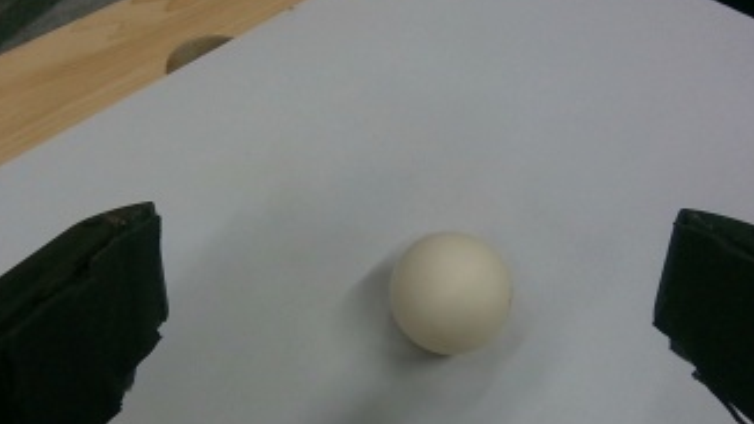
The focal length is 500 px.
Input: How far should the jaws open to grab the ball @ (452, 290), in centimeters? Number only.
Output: 3.9
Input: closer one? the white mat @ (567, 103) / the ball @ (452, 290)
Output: ball
